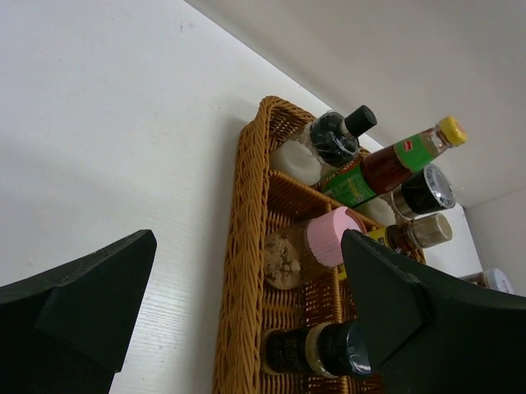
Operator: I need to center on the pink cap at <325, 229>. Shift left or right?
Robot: right
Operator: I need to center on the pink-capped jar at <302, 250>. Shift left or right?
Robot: right
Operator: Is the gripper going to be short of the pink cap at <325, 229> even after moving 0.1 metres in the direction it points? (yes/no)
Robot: No.
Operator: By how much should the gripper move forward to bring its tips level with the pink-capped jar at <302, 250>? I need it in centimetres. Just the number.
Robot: 7.1
